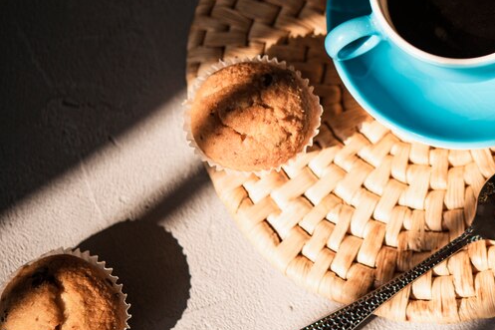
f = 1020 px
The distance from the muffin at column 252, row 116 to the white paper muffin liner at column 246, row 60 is 3.5 cm.
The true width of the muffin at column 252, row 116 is 6.3 cm.
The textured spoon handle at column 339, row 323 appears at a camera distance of 48.7 cm.
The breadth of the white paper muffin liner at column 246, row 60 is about 6.7 cm.
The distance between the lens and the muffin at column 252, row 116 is 47.5 cm.
